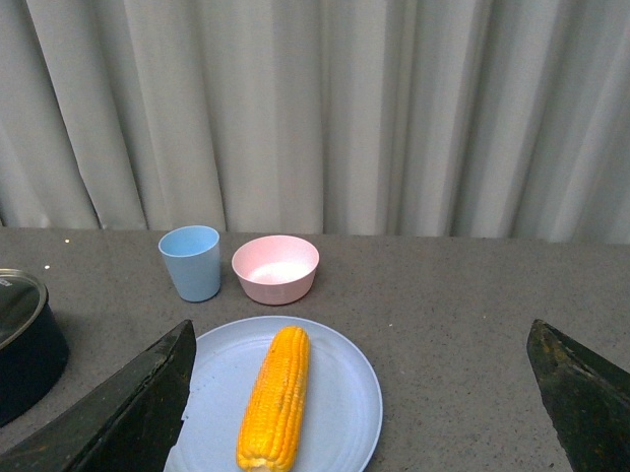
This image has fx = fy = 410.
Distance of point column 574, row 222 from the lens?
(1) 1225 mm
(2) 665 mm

2

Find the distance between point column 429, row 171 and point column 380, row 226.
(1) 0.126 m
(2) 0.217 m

1

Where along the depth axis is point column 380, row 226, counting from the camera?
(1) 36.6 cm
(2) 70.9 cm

2

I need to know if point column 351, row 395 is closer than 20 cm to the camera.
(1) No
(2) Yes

1

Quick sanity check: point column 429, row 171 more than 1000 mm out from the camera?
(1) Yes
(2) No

2

